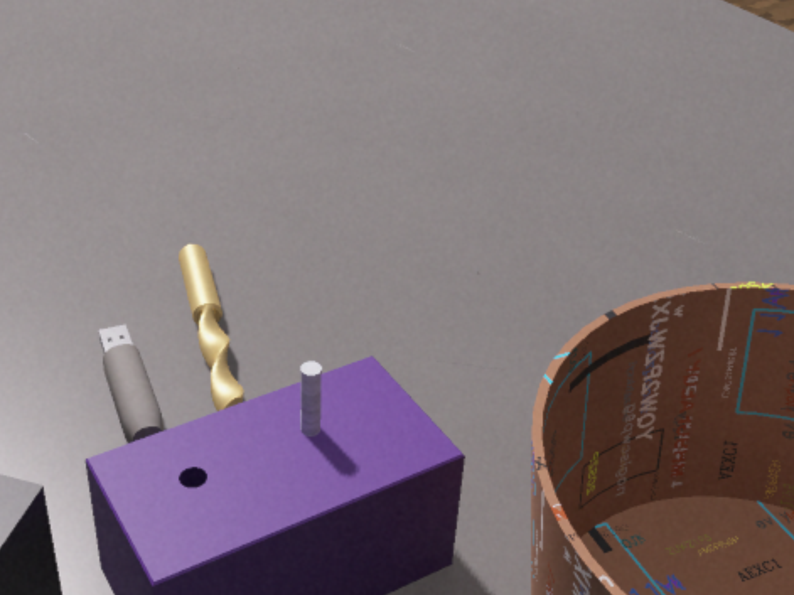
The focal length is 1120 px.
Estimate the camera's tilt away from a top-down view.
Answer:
53 deg.
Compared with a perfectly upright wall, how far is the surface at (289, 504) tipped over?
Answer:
90 deg.
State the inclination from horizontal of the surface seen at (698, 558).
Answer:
0 deg.
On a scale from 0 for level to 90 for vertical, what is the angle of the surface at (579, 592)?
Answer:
84 deg.
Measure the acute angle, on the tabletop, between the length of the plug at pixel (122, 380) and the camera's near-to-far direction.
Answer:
26 deg.
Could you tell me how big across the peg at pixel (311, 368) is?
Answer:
0.5 centimetres.
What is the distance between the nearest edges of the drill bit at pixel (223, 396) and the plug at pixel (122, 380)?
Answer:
1.6 centimetres.
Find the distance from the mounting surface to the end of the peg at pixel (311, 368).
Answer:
1.8 centimetres.
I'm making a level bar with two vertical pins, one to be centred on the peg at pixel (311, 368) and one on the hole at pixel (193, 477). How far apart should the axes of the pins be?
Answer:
3.0 centimetres.
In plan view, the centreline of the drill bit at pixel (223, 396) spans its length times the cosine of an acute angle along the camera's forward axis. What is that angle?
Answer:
19 deg.
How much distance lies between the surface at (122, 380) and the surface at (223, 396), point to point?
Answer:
2.8 centimetres.
